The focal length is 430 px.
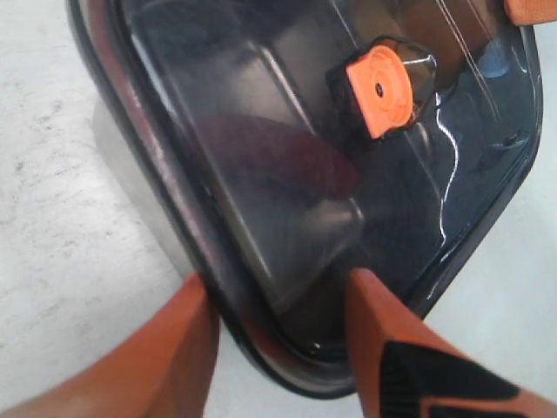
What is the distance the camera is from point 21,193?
154 mm

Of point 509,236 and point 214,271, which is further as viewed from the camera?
point 509,236

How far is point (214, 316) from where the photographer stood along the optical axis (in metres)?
0.110

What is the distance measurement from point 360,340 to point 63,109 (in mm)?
140

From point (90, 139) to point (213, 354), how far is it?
4.15 inches

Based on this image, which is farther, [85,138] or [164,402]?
[85,138]

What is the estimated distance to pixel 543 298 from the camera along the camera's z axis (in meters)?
0.340

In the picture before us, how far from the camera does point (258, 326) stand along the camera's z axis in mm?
113

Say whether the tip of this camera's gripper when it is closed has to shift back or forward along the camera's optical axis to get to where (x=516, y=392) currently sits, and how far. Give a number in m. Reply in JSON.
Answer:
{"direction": "back", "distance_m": 0.055}

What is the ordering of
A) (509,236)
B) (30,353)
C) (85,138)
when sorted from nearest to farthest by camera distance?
(30,353), (85,138), (509,236)

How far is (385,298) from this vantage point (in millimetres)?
98

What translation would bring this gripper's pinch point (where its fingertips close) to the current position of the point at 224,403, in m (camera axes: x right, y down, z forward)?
(-0.023, 0.056, 0.058)

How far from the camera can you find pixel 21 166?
156 millimetres

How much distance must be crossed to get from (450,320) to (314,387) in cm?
18.0

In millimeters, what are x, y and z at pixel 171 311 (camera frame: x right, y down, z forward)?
(-23, 26, 92)

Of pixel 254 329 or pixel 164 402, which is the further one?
pixel 254 329

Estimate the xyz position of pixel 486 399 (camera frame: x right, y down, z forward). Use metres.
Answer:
(0.030, 0.030, 0.062)

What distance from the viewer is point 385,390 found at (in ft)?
0.274

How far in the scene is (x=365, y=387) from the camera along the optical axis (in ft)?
0.328

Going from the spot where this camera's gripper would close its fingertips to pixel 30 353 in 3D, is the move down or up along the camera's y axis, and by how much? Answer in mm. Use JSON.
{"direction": "down", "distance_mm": 23}

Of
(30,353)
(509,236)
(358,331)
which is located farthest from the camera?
(509,236)

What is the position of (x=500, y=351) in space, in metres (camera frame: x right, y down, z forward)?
(0.150, 0.109, 0.292)

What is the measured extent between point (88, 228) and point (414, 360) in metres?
0.132

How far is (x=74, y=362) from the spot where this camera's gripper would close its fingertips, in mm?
84

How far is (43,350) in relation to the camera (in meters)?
0.147

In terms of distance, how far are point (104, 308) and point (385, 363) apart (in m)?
0.115

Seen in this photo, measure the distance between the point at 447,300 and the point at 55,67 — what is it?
0.251m
